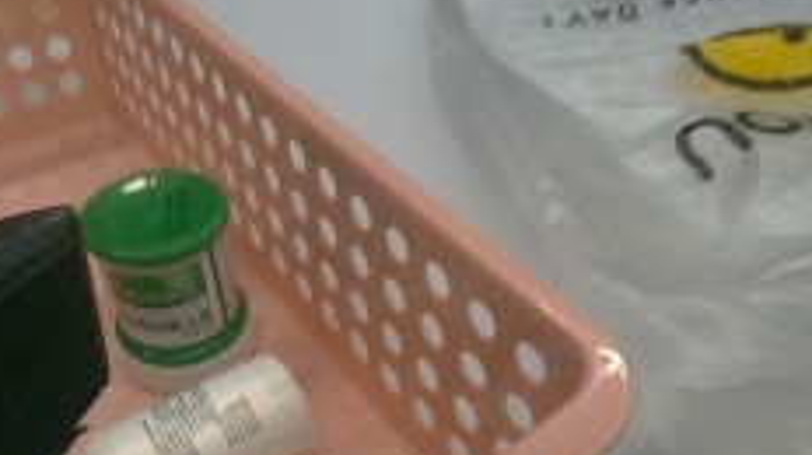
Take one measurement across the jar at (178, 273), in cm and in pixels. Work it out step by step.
Physical size ≈ 3.5 cm
Opposite edges: (110, 296), (233, 256)
Size in pixels = √((233 - 110)² + (296 - 256)²) = 129 px
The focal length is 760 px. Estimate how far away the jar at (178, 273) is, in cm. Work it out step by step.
Depth = focal length · physical size / size in pixels = 760 · 3.5 / 129 = 20.6 cm
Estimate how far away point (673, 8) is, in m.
0.42
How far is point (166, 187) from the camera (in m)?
0.21
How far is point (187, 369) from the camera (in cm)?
22.0
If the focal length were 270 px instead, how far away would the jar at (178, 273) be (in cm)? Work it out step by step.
Depth = focal length · physical size / size in pixels = 270 · 3.5 / 129 = 7.3 cm
